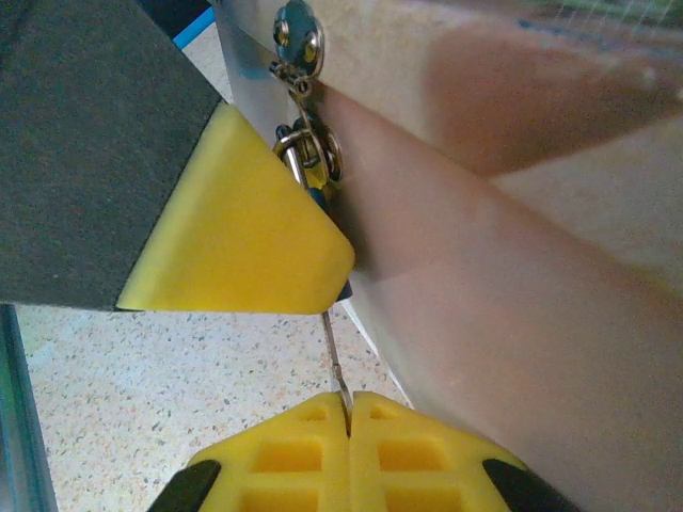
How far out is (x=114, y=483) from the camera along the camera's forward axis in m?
0.225

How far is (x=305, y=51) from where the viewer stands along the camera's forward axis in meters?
0.074

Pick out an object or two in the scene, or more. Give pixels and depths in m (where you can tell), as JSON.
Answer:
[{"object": "round hasp", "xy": [296, 32], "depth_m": 0.075}, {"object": "key", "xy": [333, 357]}, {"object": "speckled worktop", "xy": [129, 373], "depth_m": 0.263}]

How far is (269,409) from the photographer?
0.213m

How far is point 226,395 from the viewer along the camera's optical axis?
227 millimetres

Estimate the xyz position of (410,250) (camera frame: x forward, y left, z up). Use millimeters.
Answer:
(74, -12, 2)

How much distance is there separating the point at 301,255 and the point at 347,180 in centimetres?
1.9

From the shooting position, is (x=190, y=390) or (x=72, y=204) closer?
(x=72, y=204)

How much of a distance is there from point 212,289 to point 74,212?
0.90 inches

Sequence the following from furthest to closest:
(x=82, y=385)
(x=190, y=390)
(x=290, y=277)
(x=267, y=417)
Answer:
(x=82, y=385) → (x=190, y=390) → (x=267, y=417) → (x=290, y=277)

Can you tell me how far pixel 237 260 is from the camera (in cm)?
6.9

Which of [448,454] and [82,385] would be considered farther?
[82,385]

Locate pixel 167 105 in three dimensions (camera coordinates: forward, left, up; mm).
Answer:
(63, 27, 23)

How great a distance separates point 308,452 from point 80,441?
0.247 metres

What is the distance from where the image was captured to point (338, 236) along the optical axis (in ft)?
0.271

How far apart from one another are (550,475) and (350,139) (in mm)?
64

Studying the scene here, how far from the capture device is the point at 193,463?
63mm

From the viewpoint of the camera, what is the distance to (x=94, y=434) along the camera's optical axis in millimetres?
248
